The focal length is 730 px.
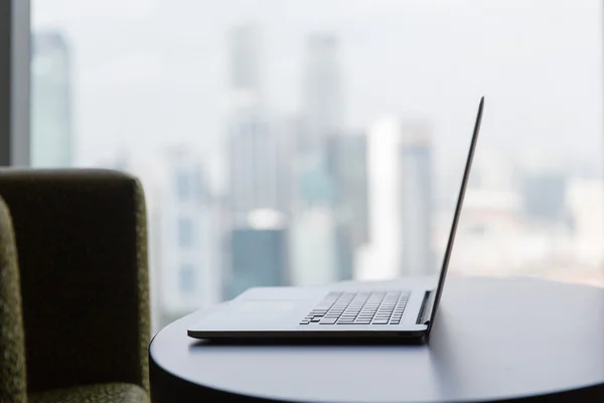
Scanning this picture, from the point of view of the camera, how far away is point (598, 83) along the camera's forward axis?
1.60 metres

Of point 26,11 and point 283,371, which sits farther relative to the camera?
point 26,11

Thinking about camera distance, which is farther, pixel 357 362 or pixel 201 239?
pixel 201 239

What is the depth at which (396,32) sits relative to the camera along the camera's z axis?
1.69 meters

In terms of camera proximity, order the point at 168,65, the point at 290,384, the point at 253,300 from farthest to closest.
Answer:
1. the point at 168,65
2. the point at 253,300
3. the point at 290,384

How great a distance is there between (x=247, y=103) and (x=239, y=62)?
10 centimetres

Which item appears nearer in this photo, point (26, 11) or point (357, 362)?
point (357, 362)

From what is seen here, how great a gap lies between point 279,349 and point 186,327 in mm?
150

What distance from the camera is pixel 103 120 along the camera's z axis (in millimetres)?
1751

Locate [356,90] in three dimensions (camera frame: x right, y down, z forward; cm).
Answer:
(13, -26, 170)

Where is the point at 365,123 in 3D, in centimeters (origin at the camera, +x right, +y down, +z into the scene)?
(15, -18, 172)

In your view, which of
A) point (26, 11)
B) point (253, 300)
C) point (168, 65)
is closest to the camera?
point (253, 300)

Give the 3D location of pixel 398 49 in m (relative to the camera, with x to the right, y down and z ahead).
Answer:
(0.22, -0.35, 1.69)

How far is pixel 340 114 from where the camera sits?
1713mm

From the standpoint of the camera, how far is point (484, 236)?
172 centimetres

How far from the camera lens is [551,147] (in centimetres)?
166

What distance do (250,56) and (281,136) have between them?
0.66 feet

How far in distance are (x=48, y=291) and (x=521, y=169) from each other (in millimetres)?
1142

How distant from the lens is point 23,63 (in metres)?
1.45

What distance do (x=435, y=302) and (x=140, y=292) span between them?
45cm

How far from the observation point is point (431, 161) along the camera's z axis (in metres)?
1.71

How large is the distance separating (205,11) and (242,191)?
1.44ft

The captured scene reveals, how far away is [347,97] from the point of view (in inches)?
67.2
